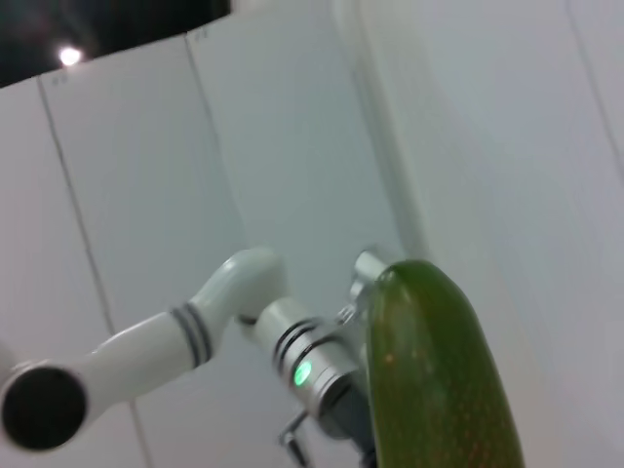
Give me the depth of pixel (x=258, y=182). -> about 140 cm
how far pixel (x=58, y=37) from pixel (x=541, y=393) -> about 343 cm
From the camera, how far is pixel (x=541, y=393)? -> about 89 cm
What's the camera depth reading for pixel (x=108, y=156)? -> about 142 cm
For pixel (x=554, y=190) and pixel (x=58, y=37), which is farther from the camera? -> pixel (x=58, y=37)
